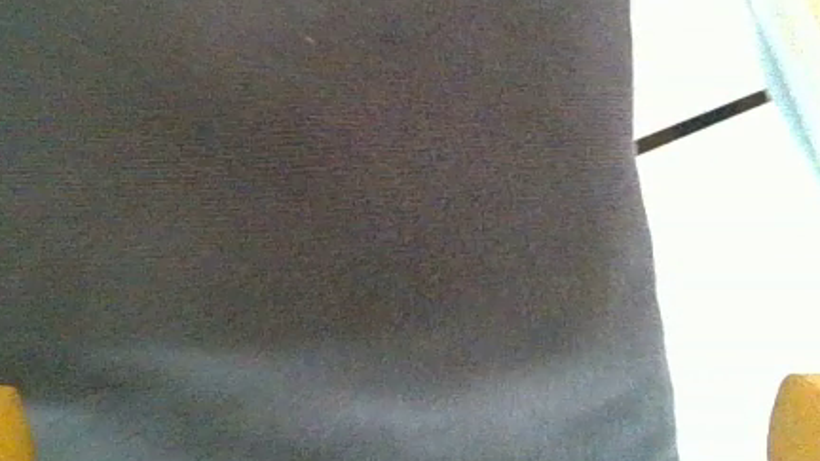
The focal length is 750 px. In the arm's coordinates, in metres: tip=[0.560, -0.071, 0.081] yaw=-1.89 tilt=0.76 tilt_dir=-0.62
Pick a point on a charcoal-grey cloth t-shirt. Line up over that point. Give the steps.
Charcoal-grey cloth t-shirt: pixel (245, 118)
Where the gripper would land: (311, 391)
Offset right in the picture ~ -0.015 m
Offset up in the picture ~ 0.056 m
Picture right, in the arm's axes = (cos(yaw), sin(yaw)) = (cos(-1.89), sin(-1.89)) = (-0.314, -0.949)
Picture up, in the arm's axes = (-sin(yaw), cos(yaw)) = (0.949, -0.314)
Move = offset right * picture right + offset up * picture up = -0.015 * (-0.314, -0.949) + 0.056 * (0.949, -0.314) = (0.058, -0.003) m
New position = tip + move = (0.560, -0.071) + (0.058, -0.003) = (0.618, -0.074) m
Distance to move = sqrt(0.058**2 + (-0.003)**2) = 0.058 m
Lined up to begin with (within 0.02 m)? 0.058 >= 0.02, so no
